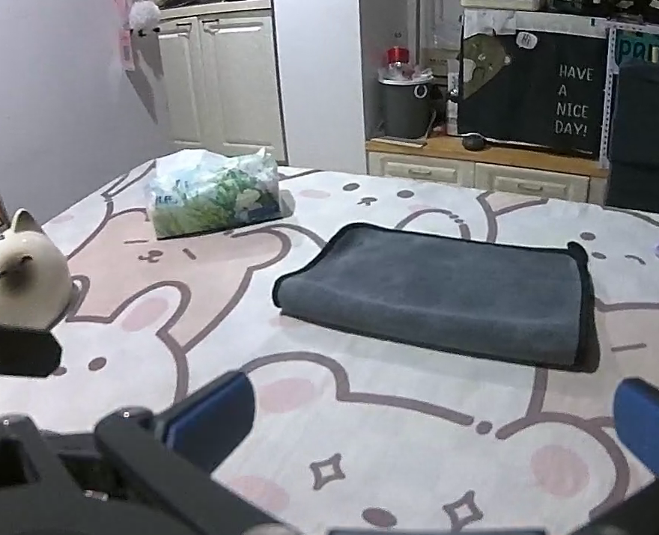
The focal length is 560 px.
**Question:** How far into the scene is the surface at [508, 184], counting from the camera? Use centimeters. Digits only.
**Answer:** 226.0

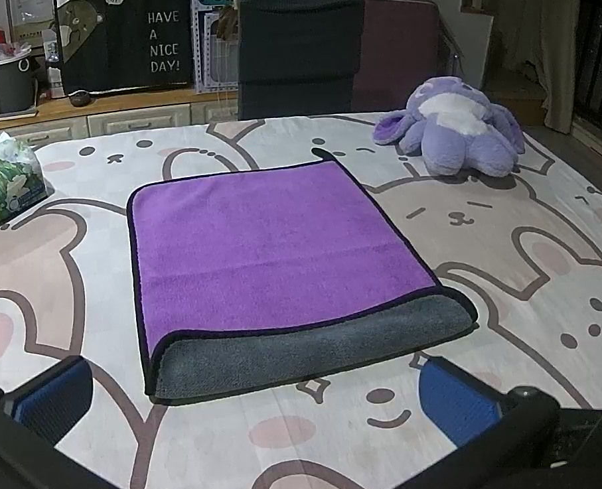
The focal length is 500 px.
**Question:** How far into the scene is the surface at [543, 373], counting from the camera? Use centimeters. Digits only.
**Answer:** 41.8

